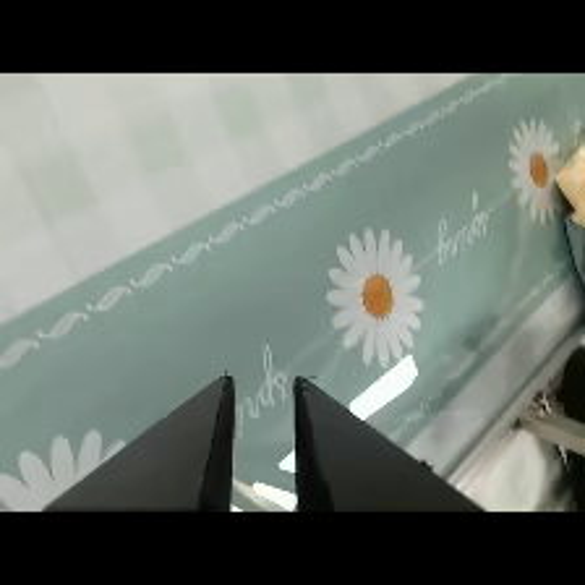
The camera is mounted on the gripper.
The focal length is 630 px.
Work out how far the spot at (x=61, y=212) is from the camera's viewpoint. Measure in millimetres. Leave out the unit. 386
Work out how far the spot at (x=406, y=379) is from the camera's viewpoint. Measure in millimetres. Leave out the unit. 564
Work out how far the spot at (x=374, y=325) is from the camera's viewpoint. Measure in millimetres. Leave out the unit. 544
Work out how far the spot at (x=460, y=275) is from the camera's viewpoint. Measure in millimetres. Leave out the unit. 622
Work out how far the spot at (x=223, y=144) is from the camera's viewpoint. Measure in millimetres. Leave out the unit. 462
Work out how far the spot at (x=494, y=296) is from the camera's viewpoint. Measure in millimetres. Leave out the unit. 654
